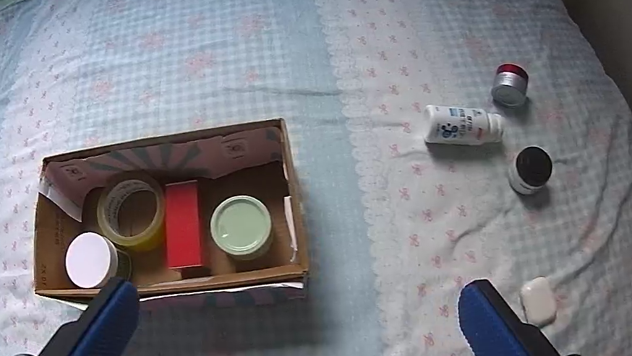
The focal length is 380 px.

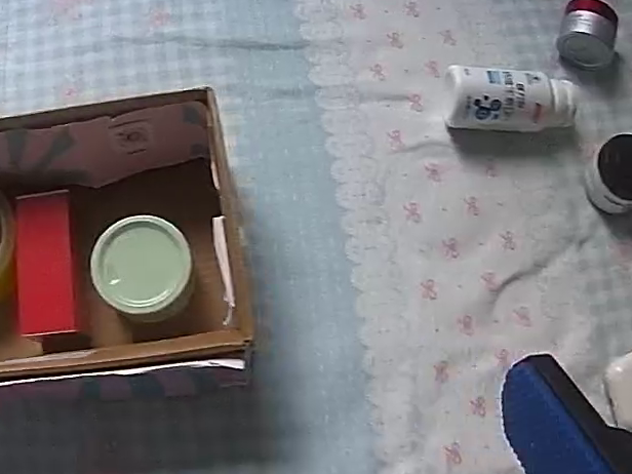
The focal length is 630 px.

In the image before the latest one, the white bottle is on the right.
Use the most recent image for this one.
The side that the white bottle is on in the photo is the right.
